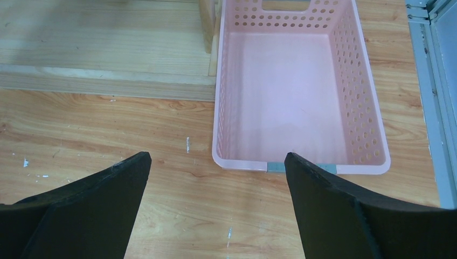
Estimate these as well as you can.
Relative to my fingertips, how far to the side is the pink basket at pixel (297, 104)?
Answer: 12.4 centimetres to the right.
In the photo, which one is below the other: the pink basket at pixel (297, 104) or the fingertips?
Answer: The fingertips.
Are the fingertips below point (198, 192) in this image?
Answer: No.
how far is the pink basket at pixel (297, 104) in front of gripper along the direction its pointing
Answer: 19.9 centimetres.
